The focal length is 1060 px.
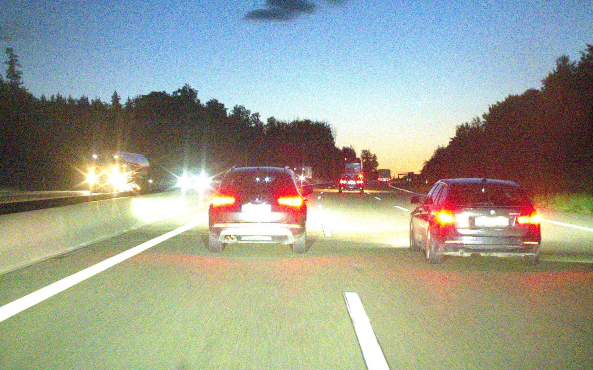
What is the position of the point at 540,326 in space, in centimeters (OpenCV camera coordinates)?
(245, 143, 1052)

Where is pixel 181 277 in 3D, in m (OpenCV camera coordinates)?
(-1.58, 1.34, 14.82)

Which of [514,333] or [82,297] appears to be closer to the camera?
[514,333]

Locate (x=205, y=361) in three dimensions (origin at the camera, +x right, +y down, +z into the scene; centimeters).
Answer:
(-71, 143, 847)

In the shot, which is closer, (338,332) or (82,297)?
(338,332)

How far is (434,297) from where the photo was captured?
1285 centimetres

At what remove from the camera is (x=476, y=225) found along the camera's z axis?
15012 mm

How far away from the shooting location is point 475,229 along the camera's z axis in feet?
49.3

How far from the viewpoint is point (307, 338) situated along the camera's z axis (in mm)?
9615

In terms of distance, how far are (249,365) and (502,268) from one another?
30.3 ft

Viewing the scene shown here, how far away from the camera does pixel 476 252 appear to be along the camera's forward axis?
49.0 feet

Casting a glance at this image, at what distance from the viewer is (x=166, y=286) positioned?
1379 cm

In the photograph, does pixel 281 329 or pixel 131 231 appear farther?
pixel 131 231

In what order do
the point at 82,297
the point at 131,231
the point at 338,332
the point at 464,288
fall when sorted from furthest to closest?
the point at 131,231 > the point at 464,288 > the point at 82,297 > the point at 338,332

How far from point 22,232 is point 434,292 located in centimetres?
669

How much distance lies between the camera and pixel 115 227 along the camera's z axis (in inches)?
921

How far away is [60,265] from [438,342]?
27.5ft

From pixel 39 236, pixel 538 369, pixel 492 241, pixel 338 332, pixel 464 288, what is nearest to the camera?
pixel 538 369

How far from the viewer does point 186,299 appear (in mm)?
12417

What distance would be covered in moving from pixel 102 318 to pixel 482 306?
432cm

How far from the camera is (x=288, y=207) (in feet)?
54.6

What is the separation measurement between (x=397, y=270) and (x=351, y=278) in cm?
148

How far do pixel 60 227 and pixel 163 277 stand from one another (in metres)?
4.71
